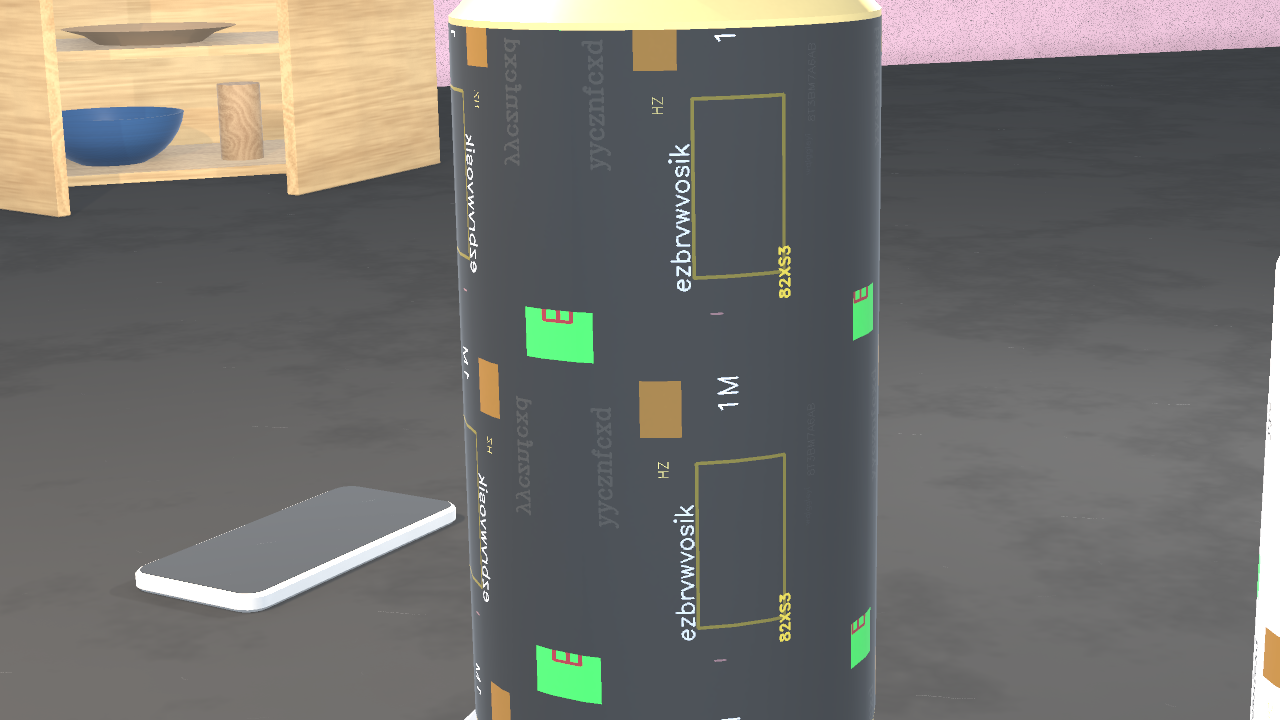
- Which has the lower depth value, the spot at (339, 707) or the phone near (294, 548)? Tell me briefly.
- The spot at (339, 707), by the look of it.
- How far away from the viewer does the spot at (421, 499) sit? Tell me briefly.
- Roughly 0.920 m from the viewpoint.
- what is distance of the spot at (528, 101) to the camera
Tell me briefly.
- I'd estimate 0.272 m.
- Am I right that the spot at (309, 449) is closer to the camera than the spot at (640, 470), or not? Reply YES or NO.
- NO.
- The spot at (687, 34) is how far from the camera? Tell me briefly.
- The spot at (687, 34) sits about 0.263 m away.
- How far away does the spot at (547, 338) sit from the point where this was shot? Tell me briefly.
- 0.278 m from the camera.
